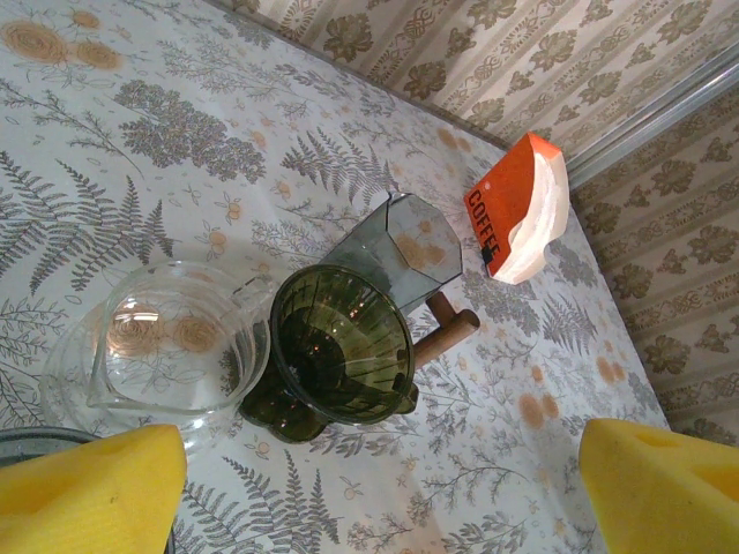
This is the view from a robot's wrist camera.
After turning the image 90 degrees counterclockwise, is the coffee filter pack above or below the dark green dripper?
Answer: above
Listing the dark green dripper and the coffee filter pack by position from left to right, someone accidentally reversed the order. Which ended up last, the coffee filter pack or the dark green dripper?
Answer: the dark green dripper
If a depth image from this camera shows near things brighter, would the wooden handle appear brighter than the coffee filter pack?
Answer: yes
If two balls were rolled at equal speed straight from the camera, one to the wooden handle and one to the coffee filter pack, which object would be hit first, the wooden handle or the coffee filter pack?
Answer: the wooden handle
